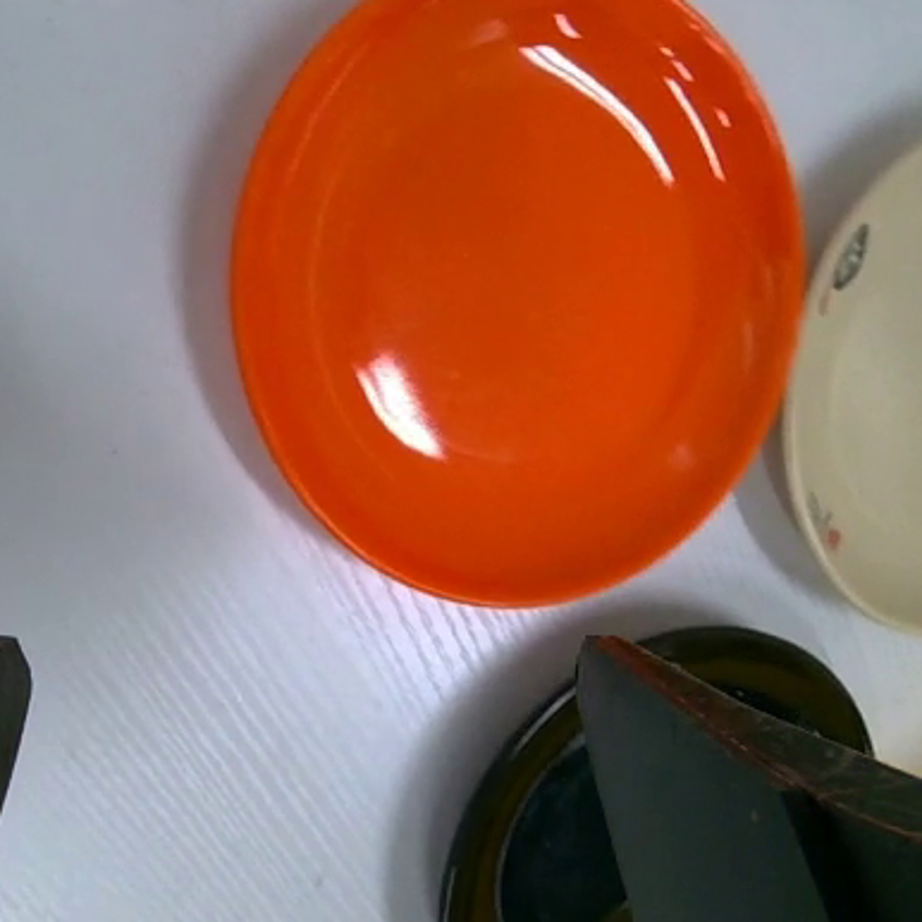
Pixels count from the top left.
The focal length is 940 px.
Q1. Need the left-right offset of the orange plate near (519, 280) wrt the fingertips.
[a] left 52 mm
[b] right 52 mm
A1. b

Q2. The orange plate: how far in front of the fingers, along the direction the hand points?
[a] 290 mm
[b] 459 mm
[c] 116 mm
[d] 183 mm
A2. c

